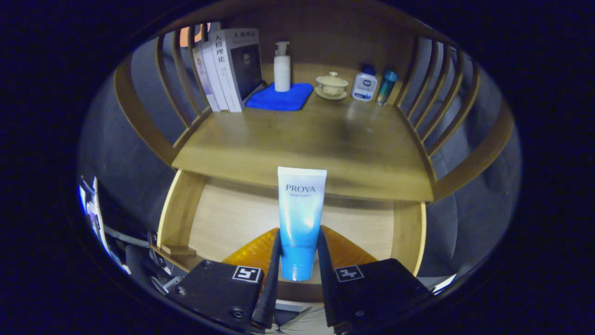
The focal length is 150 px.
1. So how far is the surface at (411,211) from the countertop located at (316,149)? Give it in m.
Around 0.239 metres.
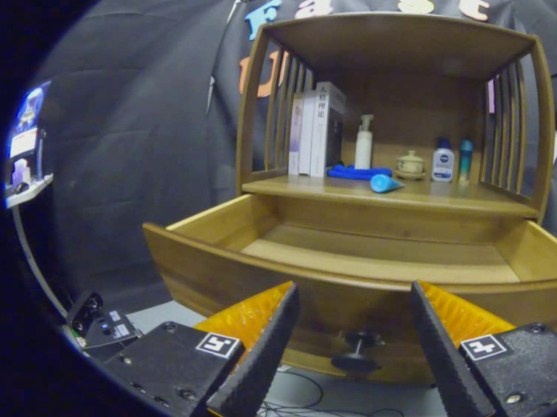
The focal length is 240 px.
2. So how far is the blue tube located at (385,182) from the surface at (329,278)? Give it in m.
Around 0.281 metres.
